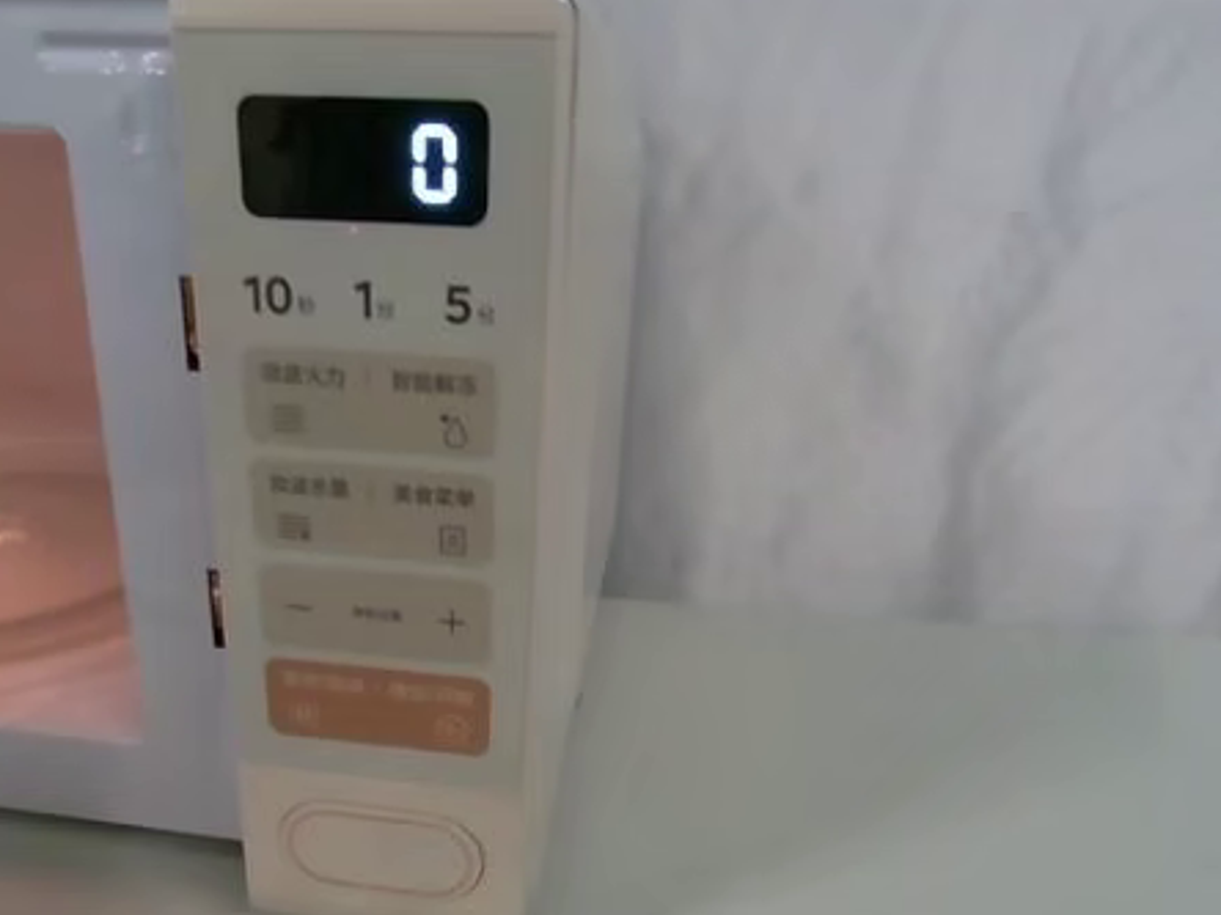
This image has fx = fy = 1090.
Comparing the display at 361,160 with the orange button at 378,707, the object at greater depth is the orange button.
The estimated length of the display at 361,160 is 5.2 centimeters.
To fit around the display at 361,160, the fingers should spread 2.4 centimeters.
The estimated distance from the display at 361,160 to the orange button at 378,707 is 12.9 centimeters.
